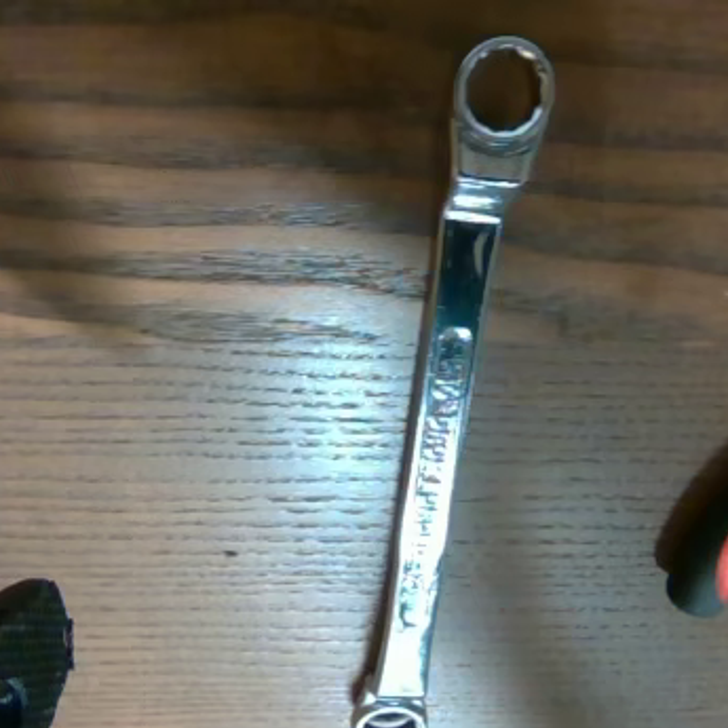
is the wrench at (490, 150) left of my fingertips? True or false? false
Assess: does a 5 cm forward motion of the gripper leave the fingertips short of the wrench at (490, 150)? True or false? false
